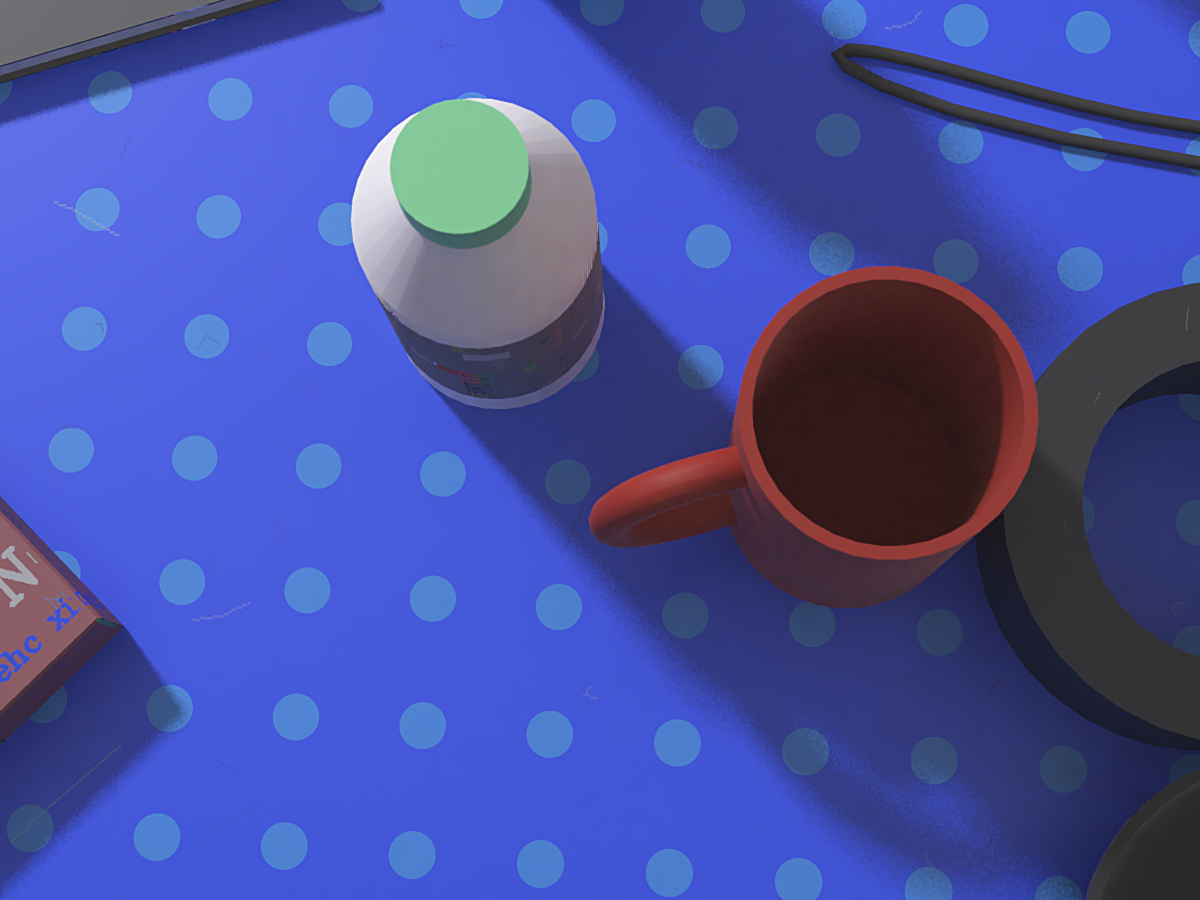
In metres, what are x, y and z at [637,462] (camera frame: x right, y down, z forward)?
(0.010, 0.003, 0.599)

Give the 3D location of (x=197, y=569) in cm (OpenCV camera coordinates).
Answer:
(-10.8, 3.2, 59.7)

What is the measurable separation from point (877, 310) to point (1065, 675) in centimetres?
10.7

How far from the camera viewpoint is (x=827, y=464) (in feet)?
1.948

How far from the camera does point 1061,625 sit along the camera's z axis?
542 mm

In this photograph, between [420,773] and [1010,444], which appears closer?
[1010,444]

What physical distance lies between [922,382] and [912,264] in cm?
4.6

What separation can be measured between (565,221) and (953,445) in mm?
141

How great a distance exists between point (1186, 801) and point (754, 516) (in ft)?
0.448

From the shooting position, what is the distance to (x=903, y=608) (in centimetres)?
59.1

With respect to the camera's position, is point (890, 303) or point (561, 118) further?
point (561, 118)

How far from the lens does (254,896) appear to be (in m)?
0.582

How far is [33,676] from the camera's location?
56.7 centimetres

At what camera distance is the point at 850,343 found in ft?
1.831

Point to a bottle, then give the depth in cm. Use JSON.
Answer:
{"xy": [483, 250], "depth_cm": 49.2}

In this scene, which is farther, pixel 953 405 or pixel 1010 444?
pixel 953 405

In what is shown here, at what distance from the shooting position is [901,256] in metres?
0.607

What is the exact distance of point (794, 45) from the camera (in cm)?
61.8
